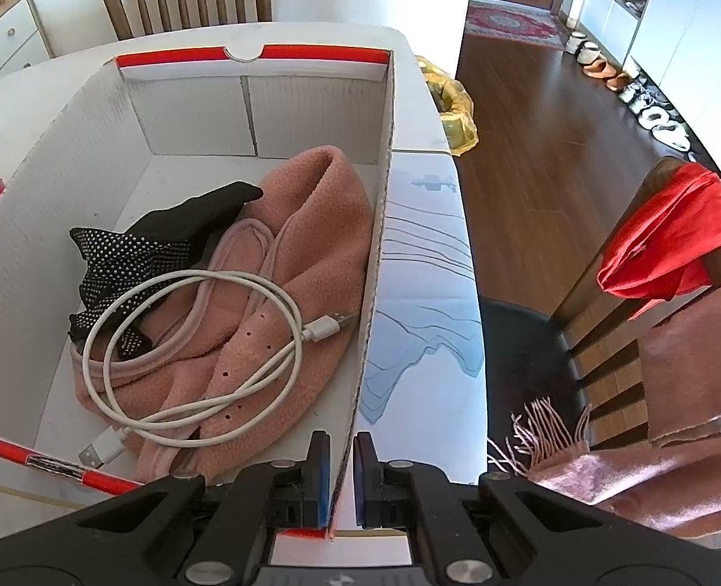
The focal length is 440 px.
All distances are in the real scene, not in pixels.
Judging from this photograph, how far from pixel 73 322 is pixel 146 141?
18.3 cm

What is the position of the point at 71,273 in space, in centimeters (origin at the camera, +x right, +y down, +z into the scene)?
(-19.4, -1.8, 25.4)

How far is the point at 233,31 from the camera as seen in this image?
48.4cm

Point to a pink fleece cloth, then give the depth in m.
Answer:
(309, 250), 0.249 m

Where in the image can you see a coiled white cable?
[202, 351]

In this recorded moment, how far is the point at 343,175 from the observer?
0.803 ft

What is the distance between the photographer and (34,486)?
0.200 m

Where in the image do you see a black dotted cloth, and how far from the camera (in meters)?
(137, 250), 0.223 meters

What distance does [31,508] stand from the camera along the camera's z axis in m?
0.193

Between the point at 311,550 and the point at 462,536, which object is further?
the point at 311,550

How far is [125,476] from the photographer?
202mm

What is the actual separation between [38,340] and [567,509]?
285 millimetres

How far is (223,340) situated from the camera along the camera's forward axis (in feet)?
0.768

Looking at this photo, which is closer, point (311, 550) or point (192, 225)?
point (311, 550)

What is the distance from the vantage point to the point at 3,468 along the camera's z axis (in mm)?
203

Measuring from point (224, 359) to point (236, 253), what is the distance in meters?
0.065

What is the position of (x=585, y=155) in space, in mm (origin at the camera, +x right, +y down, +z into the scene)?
(886, -560, 1538)

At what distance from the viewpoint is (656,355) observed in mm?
404

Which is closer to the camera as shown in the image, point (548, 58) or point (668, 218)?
point (668, 218)

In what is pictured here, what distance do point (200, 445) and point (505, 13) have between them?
292.0 centimetres
